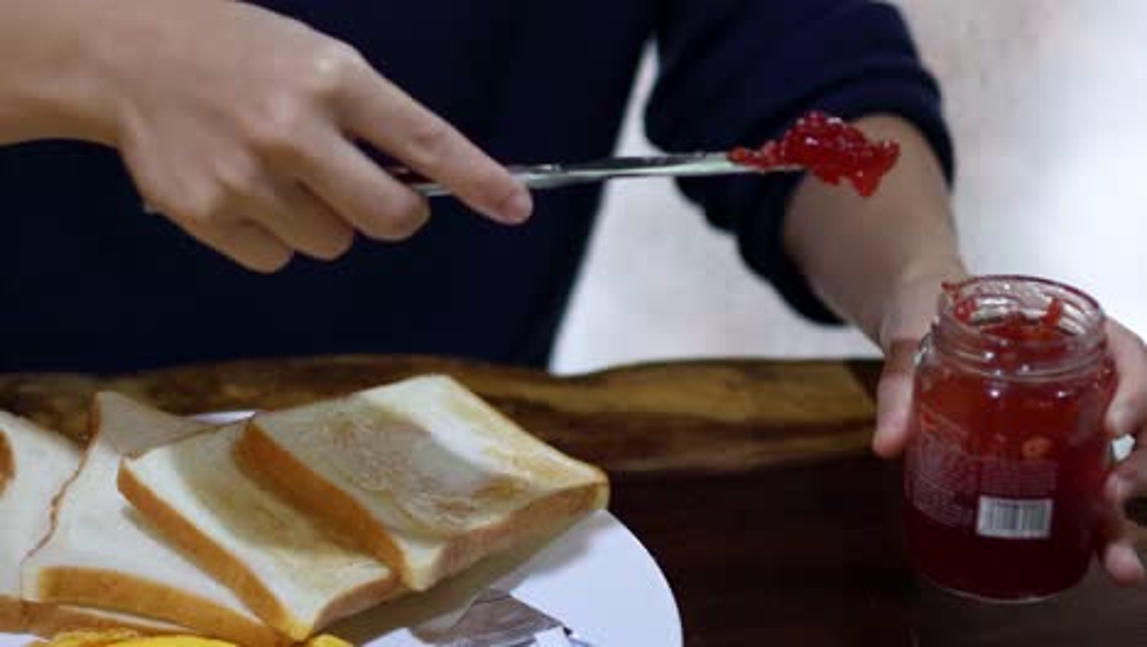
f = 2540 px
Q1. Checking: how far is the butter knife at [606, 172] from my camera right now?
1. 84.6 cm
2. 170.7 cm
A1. 1

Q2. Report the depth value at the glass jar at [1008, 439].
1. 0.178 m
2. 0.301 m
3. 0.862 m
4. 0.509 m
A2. 3

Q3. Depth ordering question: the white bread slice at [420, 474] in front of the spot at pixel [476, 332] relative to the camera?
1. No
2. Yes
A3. 2

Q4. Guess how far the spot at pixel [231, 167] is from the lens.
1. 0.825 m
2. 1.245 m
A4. 1

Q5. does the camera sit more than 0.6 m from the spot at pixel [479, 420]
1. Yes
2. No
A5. 1

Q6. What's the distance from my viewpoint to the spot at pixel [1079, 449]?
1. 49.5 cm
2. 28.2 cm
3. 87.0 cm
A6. 3

